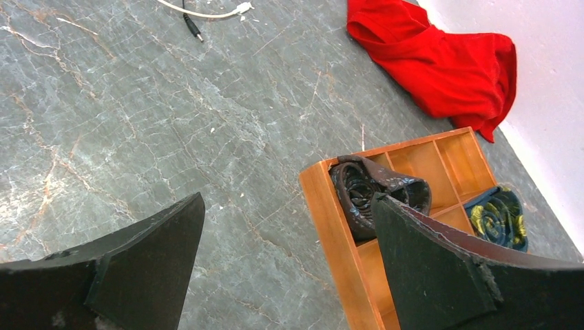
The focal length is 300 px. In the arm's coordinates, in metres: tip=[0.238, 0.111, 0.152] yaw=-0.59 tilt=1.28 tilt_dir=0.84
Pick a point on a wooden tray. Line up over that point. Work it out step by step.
Wooden tray: pixel (463, 172)
Where the gripper would land: (222, 235)
Error right in the picture ≈ 0.333 m
Error up in the picture ≈ 0.104 m
Picture right, in the arm's axes = (cos(yaw), sin(yaw)) = (cos(-0.59), sin(-0.59)) = (0.831, -0.556)
Picture up, in the arm's axes = (-sin(yaw), cos(yaw)) = (0.556, 0.831)
Move = error right × picture right + error up × picture up = 0.333 × (0.831, -0.556) + 0.104 × (0.556, 0.831) = (0.335, -0.099) m
Target = tip + move = (0.238, 0.111) + (0.335, -0.099) = (0.573, 0.012) m
Distance to move = √(0.335² + (-0.099)²) = 0.349 m
Already lined up (within 0.02 m)? 0.349 ≥ 0.02, so no
